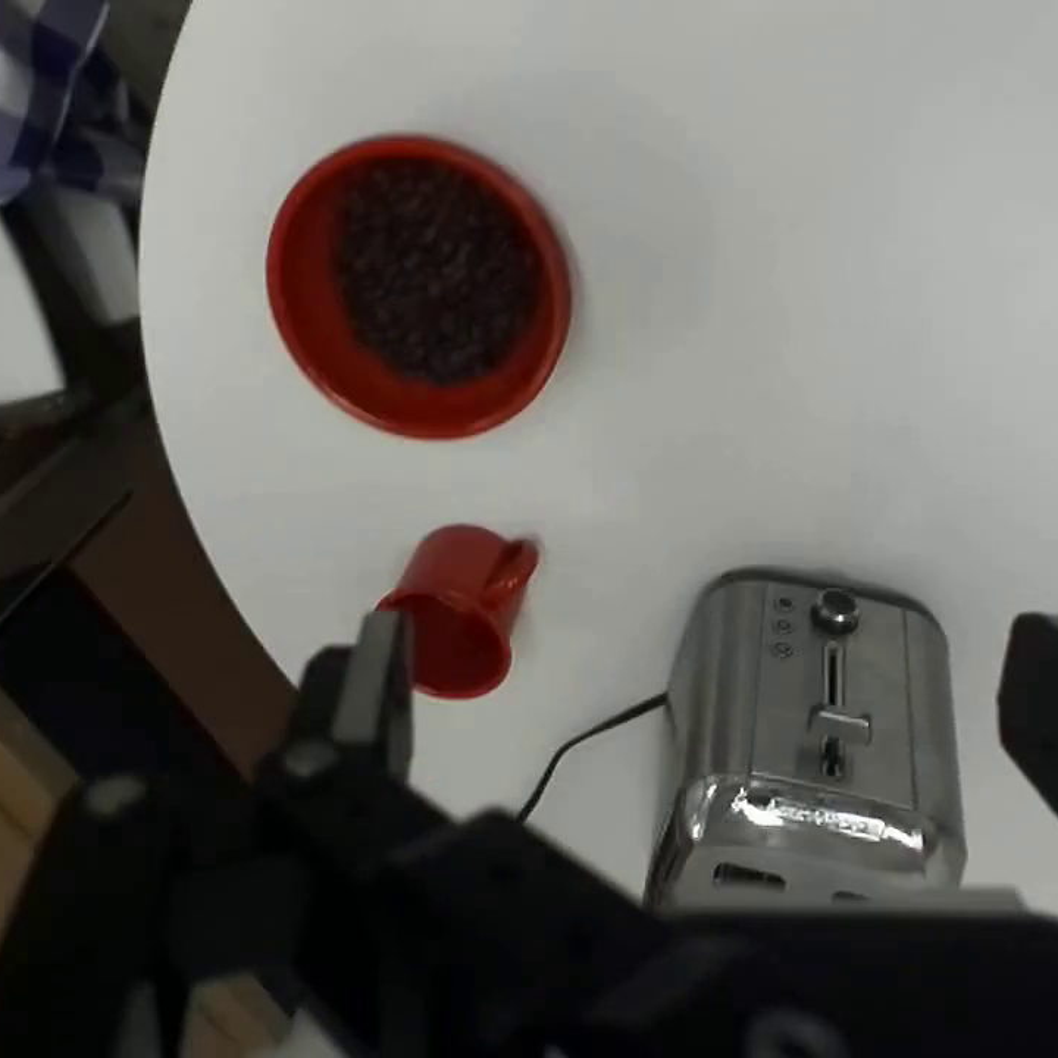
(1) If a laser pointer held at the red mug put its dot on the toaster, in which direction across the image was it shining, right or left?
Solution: Right.
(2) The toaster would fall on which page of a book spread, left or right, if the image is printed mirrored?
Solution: Left.
